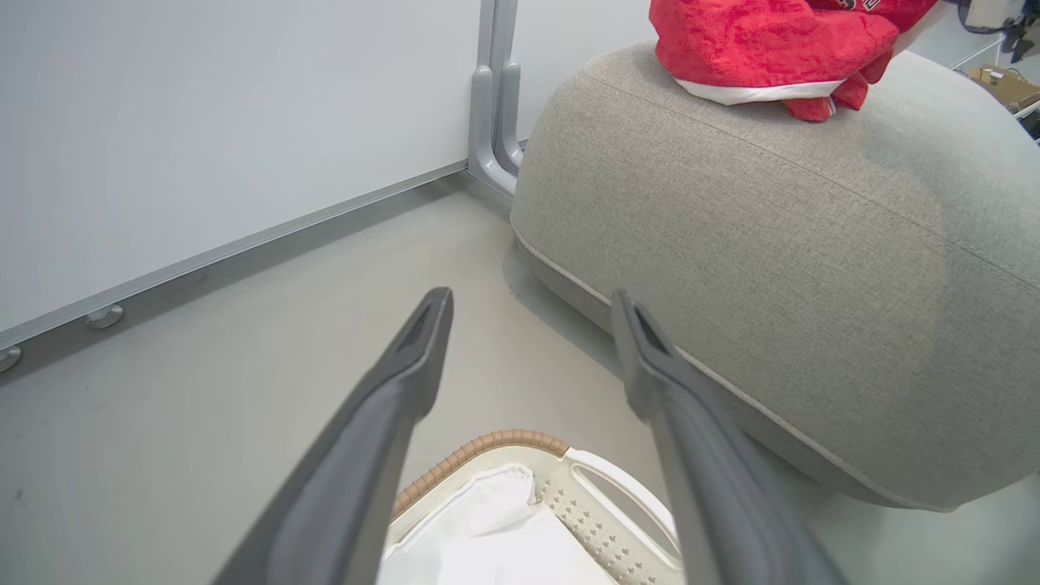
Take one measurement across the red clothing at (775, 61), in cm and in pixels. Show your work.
Actual span: about 18.2 cm
Edges: (660, 61), (890, 61)
Apparent span = 890 - 660 = 230 px
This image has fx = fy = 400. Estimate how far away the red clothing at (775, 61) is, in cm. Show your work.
Depth = focal length * actual span / apparent span = 400 * 18.2 / 230 = 31.7 cm
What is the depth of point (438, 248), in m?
0.647
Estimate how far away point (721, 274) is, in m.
0.355
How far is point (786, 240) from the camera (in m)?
0.316
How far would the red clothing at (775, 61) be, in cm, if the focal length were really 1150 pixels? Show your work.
Depth = focal length * actual span / apparent span = 1150 * 18.2 / 230 = 91.0 cm
